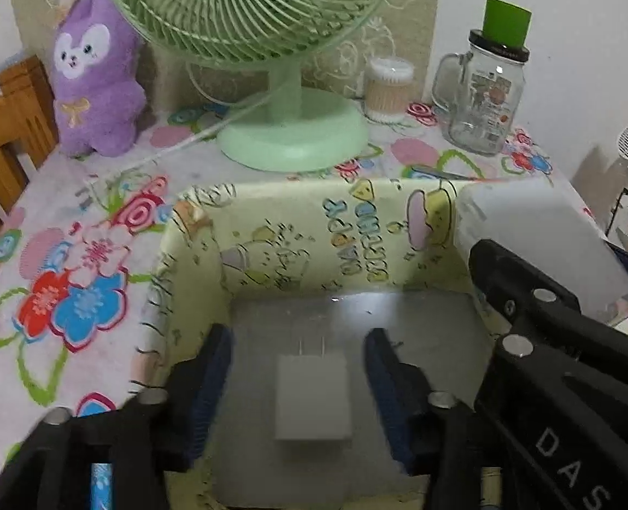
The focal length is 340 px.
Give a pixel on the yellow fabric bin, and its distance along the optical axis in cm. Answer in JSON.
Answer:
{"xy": [268, 214], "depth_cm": 16.7}

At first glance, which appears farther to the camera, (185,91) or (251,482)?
(185,91)

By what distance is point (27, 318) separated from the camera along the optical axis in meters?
0.20

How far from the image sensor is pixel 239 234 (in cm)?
17.5

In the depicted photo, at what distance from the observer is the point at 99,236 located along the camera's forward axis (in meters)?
0.26

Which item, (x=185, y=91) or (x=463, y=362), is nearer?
(x=463, y=362)

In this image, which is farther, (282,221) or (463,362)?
(463,362)

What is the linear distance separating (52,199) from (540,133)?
77.5cm

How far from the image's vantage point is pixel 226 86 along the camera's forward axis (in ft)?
1.31

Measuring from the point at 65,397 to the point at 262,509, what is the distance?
15.1cm

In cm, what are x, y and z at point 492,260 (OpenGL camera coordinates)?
(6.2, -0.2, -10.5)

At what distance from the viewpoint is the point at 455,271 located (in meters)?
0.21

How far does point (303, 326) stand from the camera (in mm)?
207

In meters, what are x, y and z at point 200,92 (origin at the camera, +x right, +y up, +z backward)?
(-0.153, 0.223, -0.403)

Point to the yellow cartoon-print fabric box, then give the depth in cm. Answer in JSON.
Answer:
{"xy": [192, 247], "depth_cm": 15.1}

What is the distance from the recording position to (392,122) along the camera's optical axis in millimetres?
392

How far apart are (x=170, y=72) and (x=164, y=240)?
365 millimetres

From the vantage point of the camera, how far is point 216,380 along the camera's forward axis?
3.53 inches

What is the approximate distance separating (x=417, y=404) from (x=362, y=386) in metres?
0.12
